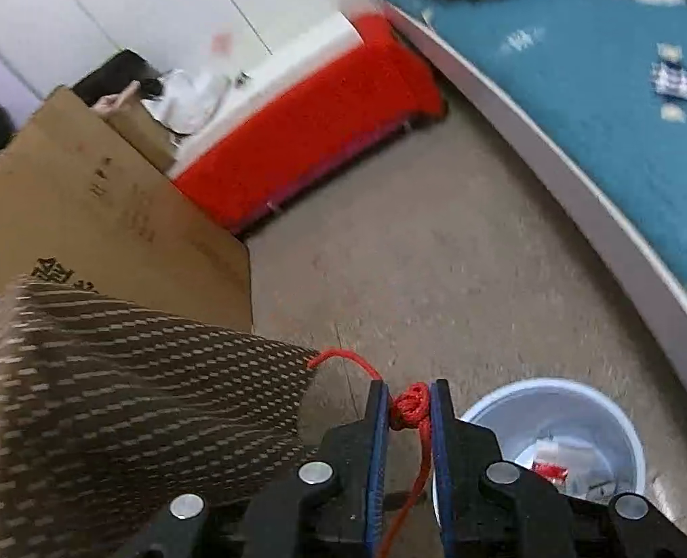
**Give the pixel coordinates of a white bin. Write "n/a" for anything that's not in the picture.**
(556, 407)

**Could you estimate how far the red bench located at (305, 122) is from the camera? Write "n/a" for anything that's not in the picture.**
111.0cm

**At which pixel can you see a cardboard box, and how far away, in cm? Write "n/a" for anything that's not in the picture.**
(102, 210), 83.6cm

